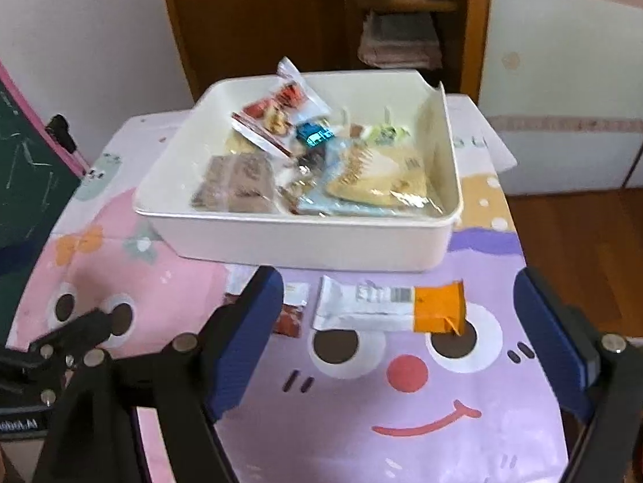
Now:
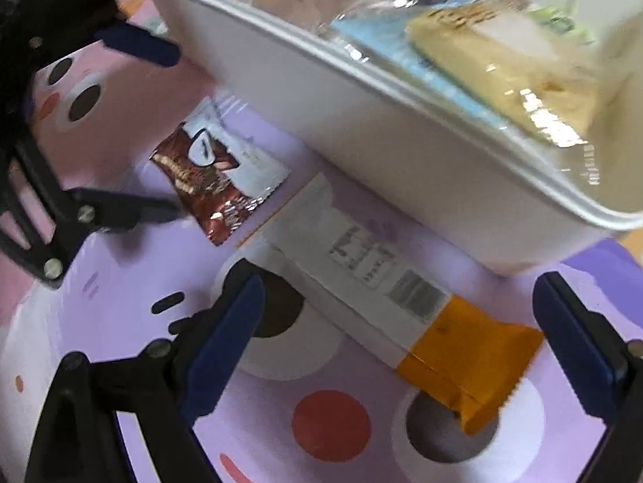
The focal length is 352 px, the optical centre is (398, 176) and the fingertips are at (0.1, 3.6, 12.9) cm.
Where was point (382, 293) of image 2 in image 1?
[388, 302]
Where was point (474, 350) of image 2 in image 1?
[439, 301]
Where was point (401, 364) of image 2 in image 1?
[414, 326]
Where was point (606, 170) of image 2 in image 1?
[443, 203]
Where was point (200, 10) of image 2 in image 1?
[205, 223]
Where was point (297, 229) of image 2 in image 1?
[334, 302]
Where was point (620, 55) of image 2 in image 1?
[428, 129]
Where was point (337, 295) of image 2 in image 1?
[371, 313]
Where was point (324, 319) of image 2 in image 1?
[370, 331]
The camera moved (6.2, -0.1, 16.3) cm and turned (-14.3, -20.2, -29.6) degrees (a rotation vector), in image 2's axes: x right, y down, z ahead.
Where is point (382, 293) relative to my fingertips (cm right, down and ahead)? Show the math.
In image 1: (388, 302)
Lens distortion: too large to triangulate
Estimated depth ≈ 12.9 cm
Right of the camera ≈ -0.6 cm
Down from the camera ≈ 4.5 cm
From the fingertips = (right, down, depth) - fingertips = (-0.6, 4.5, 12.9) - (0.1, 3.6, 12.9) = (-0.7, 0.9, 0.0) cm
Between the fingers? yes
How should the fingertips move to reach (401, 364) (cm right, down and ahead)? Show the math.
In image 1: (414, 326)
Lens distortion: significant, but it mostly cancels in the depth
Without the rotation = (414, 326) rotated by (14.3, 20.2, 29.6) degrees = (480, 257)
Shift in y = 257 - 364 = -107 px
Pixels from centre = 257 - 176 = 81 px
Depth = (focal length × move down - pixels from centre × move ahead) / shift = (352 × (-0.1) - 81 × 16.3) / (-107) = (-35.2 - 1320.3) / (-107) = -1355.5 / (-107) = 12.7 cm
Right of the camera ≈ 0.1 cm
Down from the camera ≈ 7.6 cm
From the fingertips = (right, down, depth) - fingertips = (0.1, 7.6, 12.7) - (0.1, 3.6, 12.9) = (0.0, 4.0, -0.2) cm
Between the fingers? no
